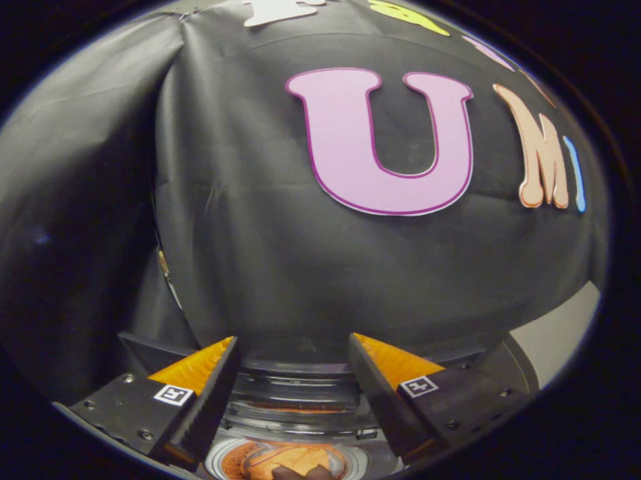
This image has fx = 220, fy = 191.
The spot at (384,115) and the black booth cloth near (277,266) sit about 35 cm from each other.
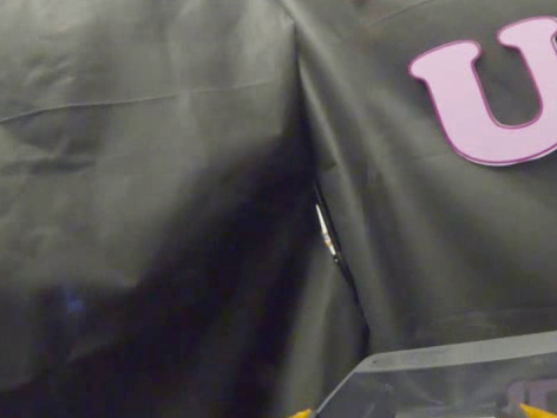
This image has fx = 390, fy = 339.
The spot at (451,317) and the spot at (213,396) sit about 46 cm from each other.
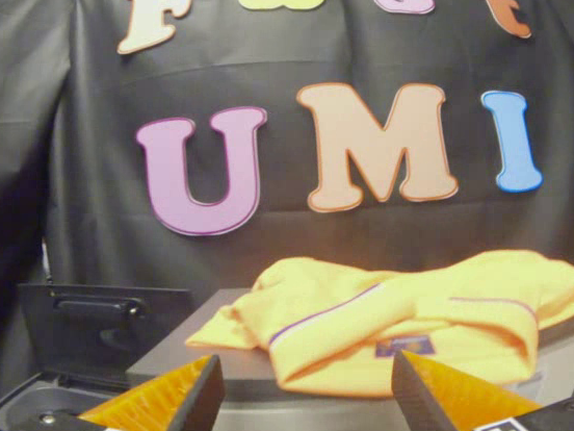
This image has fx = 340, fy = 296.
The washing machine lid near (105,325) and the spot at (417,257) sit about 63 cm from each other.
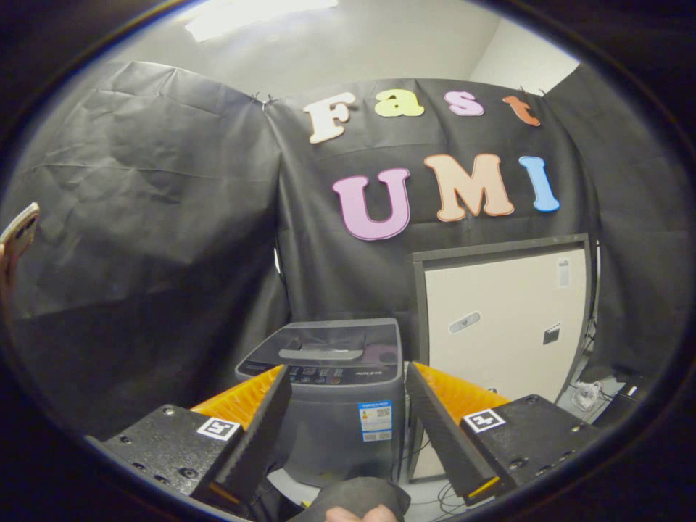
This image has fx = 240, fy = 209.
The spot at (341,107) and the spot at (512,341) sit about 102 cm from each other.
